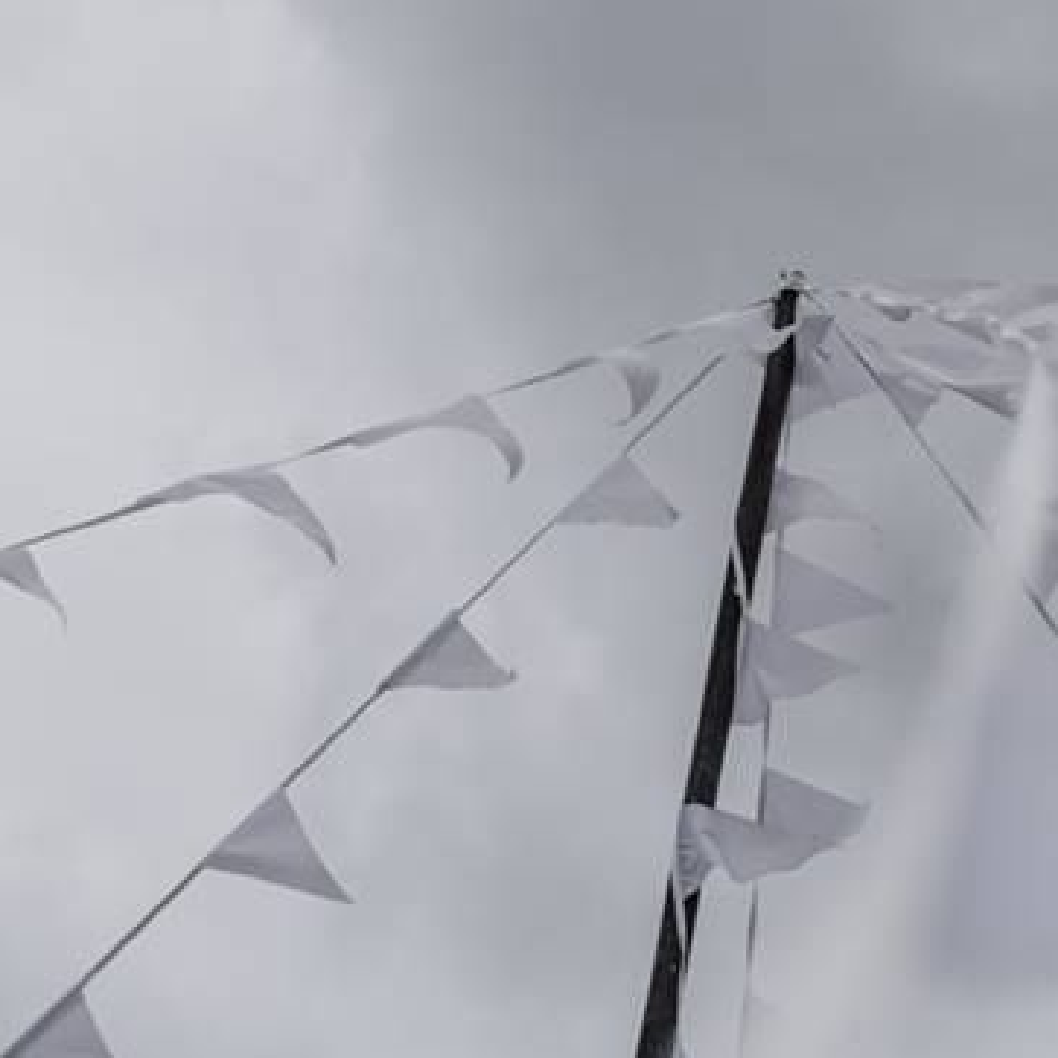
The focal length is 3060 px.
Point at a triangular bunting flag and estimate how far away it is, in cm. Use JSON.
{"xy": [257, 496], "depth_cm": 398.5}
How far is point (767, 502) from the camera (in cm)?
443.8
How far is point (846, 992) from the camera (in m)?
1.769
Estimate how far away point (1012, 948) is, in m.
1.773
